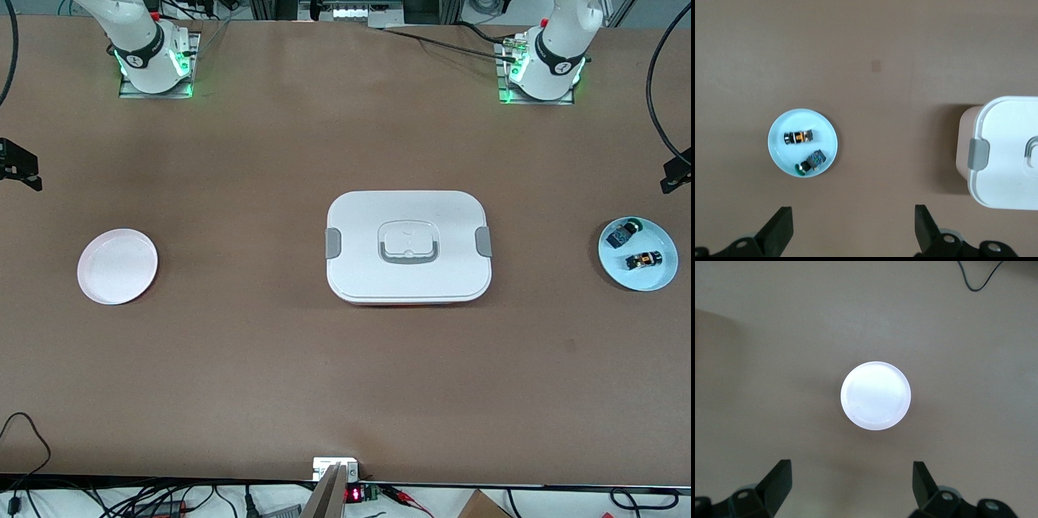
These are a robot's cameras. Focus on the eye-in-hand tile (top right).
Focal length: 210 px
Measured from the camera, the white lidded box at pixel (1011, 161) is 16.5 in away.
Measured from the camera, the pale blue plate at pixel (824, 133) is 22.1 in away.
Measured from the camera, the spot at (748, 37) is 20.8 in away.
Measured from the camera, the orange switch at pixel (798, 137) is 20.9 in away.
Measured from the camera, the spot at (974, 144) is 16.4 in away.
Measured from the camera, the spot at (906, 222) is 23.6 in away.
